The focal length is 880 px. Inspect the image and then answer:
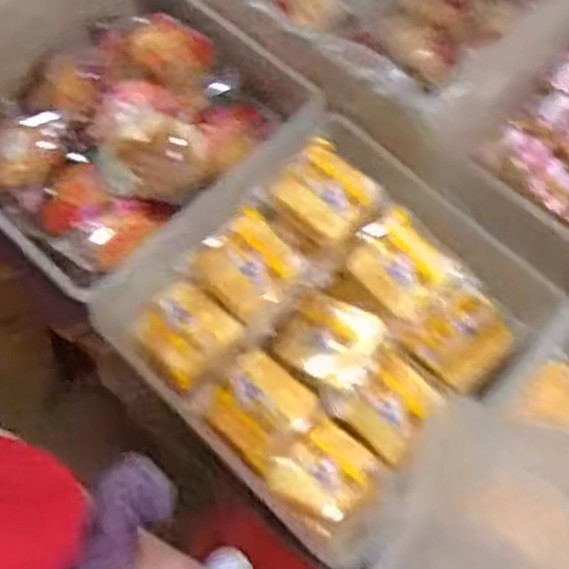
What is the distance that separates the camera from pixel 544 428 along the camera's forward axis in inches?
28.60

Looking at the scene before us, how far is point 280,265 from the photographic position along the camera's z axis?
30.12 inches

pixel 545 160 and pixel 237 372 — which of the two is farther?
pixel 545 160

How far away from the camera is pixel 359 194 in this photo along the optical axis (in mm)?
806

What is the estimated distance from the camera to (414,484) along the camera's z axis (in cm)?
73.6

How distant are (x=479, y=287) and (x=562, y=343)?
3.54 inches

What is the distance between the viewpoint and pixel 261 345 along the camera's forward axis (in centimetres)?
78.6

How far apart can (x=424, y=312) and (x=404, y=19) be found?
40.1 centimetres

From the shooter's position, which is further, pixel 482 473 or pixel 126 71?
pixel 126 71

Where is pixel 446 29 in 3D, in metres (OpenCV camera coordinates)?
(0.181, -0.285, 0.948)

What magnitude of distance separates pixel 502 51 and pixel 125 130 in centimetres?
36.7

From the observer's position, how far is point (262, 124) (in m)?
0.871

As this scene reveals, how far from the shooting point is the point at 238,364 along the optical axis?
765 mm

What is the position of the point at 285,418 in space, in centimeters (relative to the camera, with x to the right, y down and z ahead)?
(0.1, 11.2, 76.1)

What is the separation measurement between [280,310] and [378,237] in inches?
4.38

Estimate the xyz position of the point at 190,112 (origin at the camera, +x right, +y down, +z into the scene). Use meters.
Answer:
(-0.095, -0.174, 0.880)

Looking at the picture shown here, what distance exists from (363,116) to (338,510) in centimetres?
35.5

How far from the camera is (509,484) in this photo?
726mm

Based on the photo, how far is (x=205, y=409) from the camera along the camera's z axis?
753 mm

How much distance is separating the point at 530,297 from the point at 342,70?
274mm

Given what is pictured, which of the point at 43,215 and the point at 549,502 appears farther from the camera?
the point at 43,215
